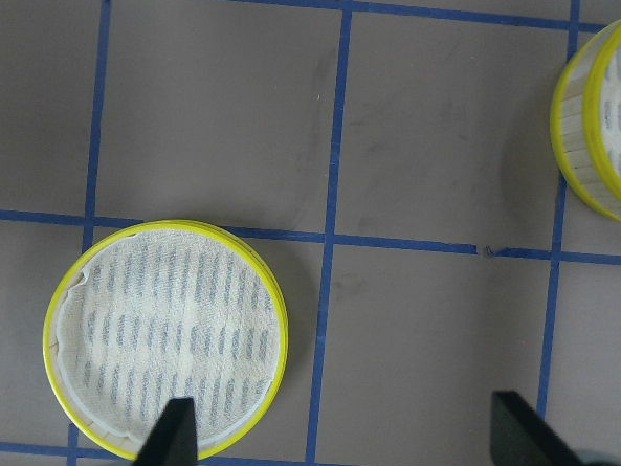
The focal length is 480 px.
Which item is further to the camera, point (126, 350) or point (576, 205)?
point (576, 205)

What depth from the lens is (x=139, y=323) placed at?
470mm

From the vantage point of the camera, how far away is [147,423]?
47.2 cm

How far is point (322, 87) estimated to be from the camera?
1.617 ft

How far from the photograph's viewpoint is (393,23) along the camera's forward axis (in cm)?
49.2

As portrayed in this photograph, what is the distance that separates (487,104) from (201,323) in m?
0.365

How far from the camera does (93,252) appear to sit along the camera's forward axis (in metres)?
0.437

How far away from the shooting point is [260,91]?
0.491 meters

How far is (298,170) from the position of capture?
0.496 m

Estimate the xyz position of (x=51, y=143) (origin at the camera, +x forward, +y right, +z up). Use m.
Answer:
(0.486, -0.262, 0.090)

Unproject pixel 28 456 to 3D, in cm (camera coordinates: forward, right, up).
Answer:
(49.7, -29.0, -23.0)

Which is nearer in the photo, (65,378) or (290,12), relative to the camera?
(65,378)

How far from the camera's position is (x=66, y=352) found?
457 millimetres

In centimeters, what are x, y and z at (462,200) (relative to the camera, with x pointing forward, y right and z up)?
(50.2, 15.7, 3.4)

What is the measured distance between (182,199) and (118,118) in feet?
0.341

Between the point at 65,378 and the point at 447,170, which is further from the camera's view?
the point at 447,170

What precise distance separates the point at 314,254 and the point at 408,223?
0.103 metres

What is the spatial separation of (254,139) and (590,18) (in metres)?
0.372

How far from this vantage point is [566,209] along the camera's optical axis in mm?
506

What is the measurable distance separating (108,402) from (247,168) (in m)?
0.267

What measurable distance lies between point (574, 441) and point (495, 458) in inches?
18.19
